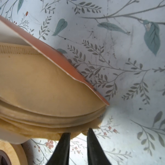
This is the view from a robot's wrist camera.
Relative to the end effector, the tan paper coffee filters located at (31, 79) falls on the left.
In the gripper's forward direction, the gap from the tips to the tan paper coffee filters located at (31, 79) measures 12 millimeters.
